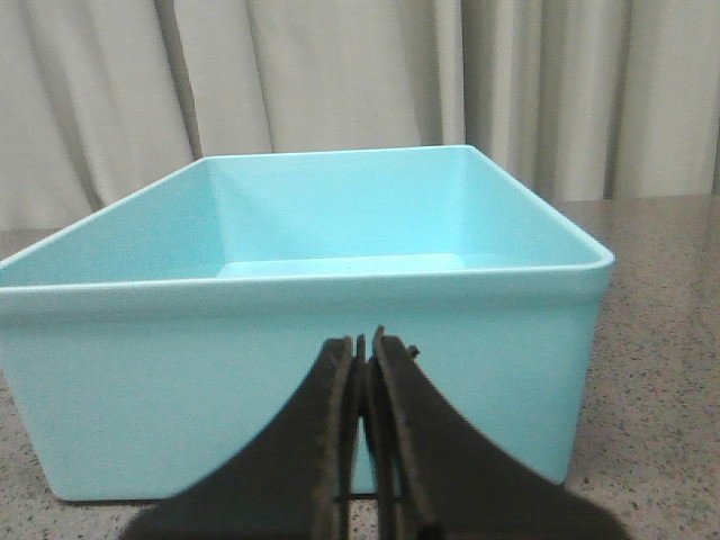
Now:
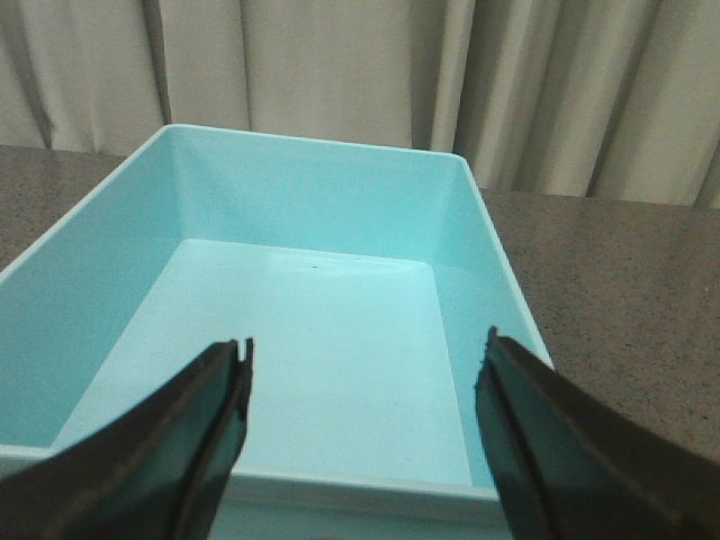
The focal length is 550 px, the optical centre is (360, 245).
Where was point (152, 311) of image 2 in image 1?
hidden
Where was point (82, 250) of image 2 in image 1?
[141, 234]
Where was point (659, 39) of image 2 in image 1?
[639, 42]
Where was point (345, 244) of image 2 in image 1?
[377, 248]
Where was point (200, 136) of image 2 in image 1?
[234, 164]
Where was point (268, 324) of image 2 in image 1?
hidden
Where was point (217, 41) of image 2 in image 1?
[241, 104]
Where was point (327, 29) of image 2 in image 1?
[336, 80]
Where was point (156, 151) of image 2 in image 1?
[197, 175]
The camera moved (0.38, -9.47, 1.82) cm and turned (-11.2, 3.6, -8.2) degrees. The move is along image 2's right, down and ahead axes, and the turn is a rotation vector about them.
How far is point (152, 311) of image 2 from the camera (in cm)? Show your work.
Match in image 1: hidden, so can't triangulate
Depth ≈ 39.0 cm
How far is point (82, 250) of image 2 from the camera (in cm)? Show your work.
Match in image 1: (141, 234)
Lens distortion: small
Corrected for the turn = (141, 234) rotated by (11.2, -3.6, 8.2) degrees = (105, 87)
Parallax in y = 87 - 250 = -163 px
Pixels from centre = 87 - 245 = -158 px
Depth = (focal length * move down - pixels from centre * move ahead) / parallax = (550 * (-9.47) - (-158) * 1.82) / (-163) = (-5208.5 - (-287.56)) / (-163) = -4920.94 / (-163) = 30.2 cm
